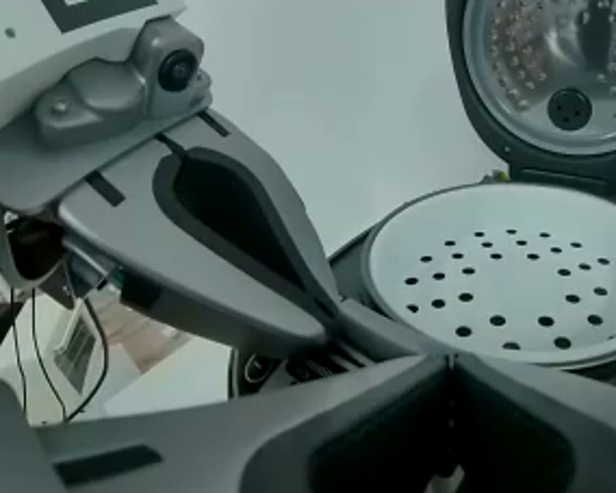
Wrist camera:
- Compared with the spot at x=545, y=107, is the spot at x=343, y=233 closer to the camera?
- no
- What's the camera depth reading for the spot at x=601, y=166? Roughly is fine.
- approx. 22 cm
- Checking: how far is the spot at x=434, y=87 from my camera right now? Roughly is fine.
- approx. 49 cm
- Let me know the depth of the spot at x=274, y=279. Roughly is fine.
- approx. 13 cm
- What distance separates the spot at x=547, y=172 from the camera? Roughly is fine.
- approx. 28 cm
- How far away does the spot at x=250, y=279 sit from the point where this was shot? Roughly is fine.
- approx. 13 cm
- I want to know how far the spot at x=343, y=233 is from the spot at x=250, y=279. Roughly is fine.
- approx. 76 cm
